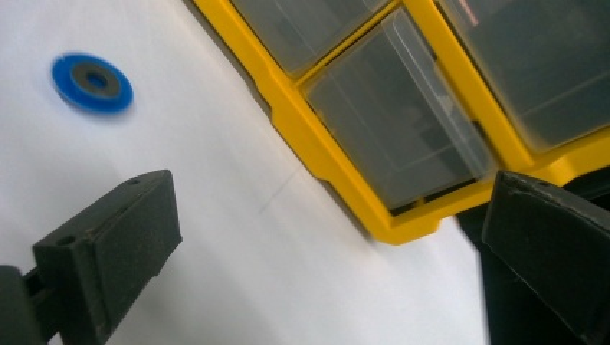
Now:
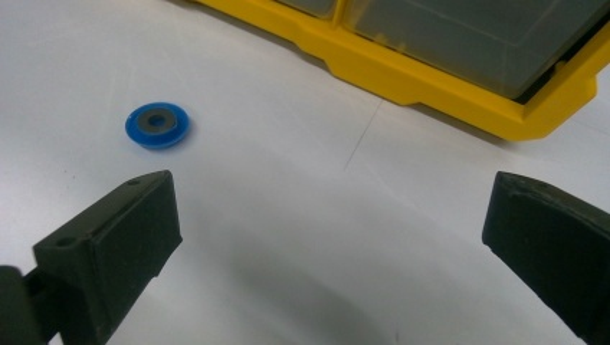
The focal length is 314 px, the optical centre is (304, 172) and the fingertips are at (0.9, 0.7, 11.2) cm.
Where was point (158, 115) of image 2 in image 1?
[101, 75]
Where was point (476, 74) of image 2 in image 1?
[373, 179]
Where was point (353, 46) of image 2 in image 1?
[301, 110]
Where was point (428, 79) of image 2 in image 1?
[343, 167]
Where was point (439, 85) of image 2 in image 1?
[349, 175]
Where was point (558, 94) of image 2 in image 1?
[416, 221]
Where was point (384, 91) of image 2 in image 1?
[307, 159]
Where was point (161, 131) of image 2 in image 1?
[98, 95]
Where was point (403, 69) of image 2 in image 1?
[329, 149]
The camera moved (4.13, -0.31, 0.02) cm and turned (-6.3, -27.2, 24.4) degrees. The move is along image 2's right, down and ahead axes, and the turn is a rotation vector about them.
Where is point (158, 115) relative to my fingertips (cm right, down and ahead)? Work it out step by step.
In image 1: (101, 75)
Lens distortion: small
Corrected for the turn = (101, 75) rotated by (6.3, 27.2, -24.4) degrees = (243, 108)
Parallax in x = 243 - 158 = 85 px
Pixels from centre = 243 - 304 = -61 px
Depth = (focal length * move right - pixels from centre * move ahead) / parallax = (314 * 4.13 - (-61) * 0.02) / 85 = (1296.82 - (-1.22)) / 85 = 1298.04 / 85 = 15.3 cm
Right of the camera = (x - centre x) * depth / focal length = (158 - 304) * 15.3 / 314 = -7.1 cm
Down from the camera = (y - centre y) * depth / focal length = (115 - 172) * 15.3 / 314 = -2.8 cm
Offset = (right, down, depth) - fingertips = (-7.1, -2.8, 15.3) - (0.9, 0.7, 11.2) = (-8.0, -3.5, 4.1) cm
Between the fingers? no
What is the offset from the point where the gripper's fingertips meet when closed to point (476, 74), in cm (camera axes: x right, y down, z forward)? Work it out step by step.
In image 1: (373, 179)
Lens distortion: small
Corrected for the turn = (373, 179) rotated by (6.3, 27.2, -24.4) degrees = (547, 67)
Parallax in x = 547 - 476 = 71 px
Pixels from centre = 547 - 304 = 243 px
Depth = (focal length * move right - pixels from centre * move ahead) / parallax = (314 * 4.13 - 243 * 0.02) / 71 = (1296.82 - 4.86) / 71 = 1291.96 / 71 = 18.2 cm
Right of the camera ~ 10.1 cm
Down from the camera ~ -5.8 cm
Offset = (right, down, depth) - fingertips = (10.1, -5.8, 18.2) - (0.9, 0.7, 11.2) = (9.2, -6.5, 7.0) cm
Between the fingers? no
